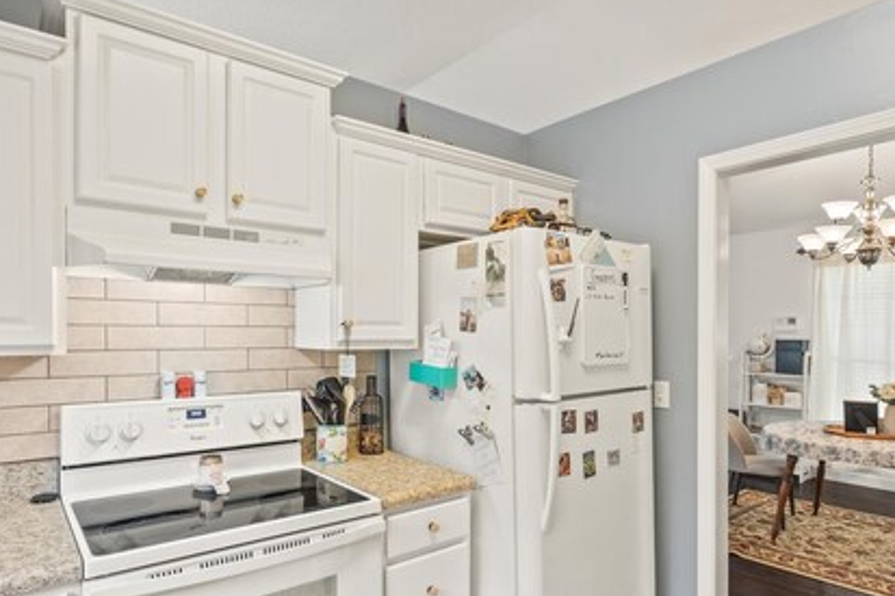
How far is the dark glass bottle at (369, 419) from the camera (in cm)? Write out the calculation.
Edge pixels: (371, 374), (371, 454)
Physical span ~ 33.9 cm
Apparent span = 454 - 374 = 80 px
Focal length ~ 570 px
Distance = focal length * physical span / apparent span = 570 * 33.9 / 80 = 241.5 cm
